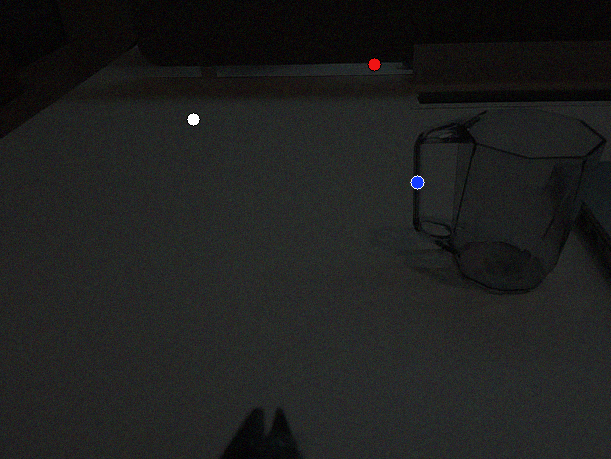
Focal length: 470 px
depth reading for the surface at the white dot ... 0.63 metres
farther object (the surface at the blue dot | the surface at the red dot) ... the surface at the red dot
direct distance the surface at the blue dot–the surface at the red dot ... 0.49 metres
